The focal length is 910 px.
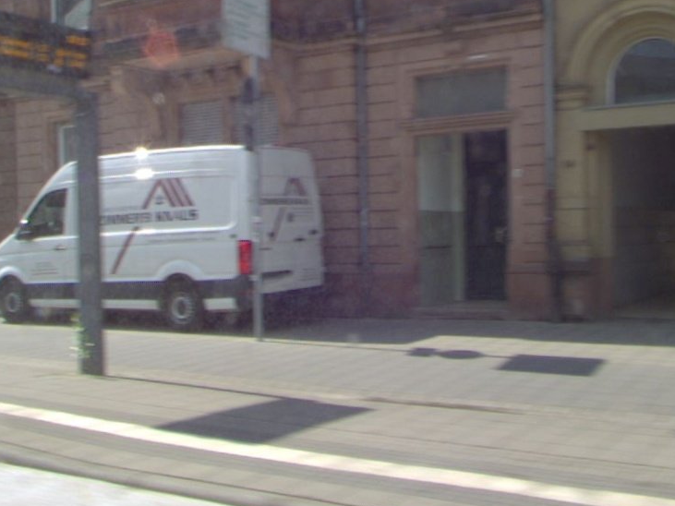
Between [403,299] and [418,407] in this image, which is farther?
[403,299]

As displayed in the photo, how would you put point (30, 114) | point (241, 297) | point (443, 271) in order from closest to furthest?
1. point (241, 297)
2. point (443, 271)
3. point (30, 114)

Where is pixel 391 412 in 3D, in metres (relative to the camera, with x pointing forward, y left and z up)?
(7.21, -0.43, -1.22)

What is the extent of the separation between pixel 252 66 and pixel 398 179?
275 centimetres

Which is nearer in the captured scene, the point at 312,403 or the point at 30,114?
the point at 312,403

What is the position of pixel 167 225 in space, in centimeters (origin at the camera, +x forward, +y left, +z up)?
(1281, 241, 38)

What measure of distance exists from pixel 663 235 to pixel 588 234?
5.84m

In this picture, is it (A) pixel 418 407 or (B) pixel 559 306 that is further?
(B) pixel 559 306

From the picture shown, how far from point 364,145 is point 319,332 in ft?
10.5

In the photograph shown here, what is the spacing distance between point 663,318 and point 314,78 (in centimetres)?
627

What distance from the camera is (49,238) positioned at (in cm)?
1407

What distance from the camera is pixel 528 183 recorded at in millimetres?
12842

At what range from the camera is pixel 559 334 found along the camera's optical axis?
1143cm

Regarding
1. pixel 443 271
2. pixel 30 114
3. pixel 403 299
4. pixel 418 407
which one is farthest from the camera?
pixel 30 114

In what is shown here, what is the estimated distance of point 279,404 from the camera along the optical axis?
24.7 ft

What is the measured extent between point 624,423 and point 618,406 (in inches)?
22.5

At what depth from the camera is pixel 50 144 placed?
58.6 feet

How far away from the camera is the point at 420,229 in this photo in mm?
13975

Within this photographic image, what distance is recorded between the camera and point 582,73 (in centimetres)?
1249

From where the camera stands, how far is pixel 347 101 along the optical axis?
45.8 ft

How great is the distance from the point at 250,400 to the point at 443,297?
24.9ft

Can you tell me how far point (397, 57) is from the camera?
45.3ft

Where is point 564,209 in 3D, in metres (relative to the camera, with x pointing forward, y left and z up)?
(12.60, -3.14, 0.58)
